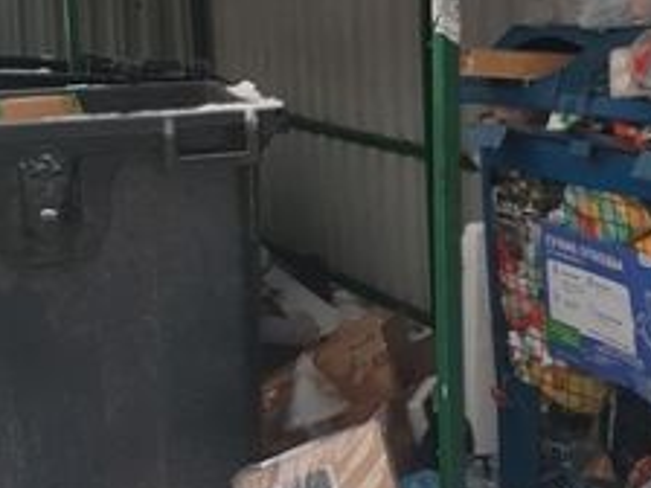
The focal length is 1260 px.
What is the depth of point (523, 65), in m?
3.33
